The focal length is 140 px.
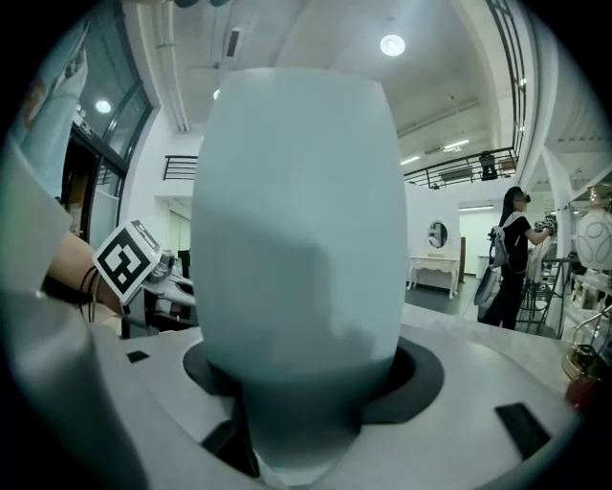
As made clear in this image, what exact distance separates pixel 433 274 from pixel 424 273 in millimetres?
227

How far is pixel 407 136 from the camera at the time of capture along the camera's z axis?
4.765m

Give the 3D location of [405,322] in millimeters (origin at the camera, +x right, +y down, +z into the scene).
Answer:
(343, 268, 424)

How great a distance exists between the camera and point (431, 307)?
6.068 feet

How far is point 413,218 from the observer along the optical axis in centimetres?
307.1

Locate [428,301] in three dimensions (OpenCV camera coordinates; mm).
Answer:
(2160, 997, 2080)

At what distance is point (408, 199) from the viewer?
315.6 centimetres

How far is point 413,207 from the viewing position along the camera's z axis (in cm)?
306.3

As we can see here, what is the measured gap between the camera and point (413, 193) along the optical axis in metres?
3.036

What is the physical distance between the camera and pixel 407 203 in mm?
3181

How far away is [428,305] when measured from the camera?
1935 millimetres
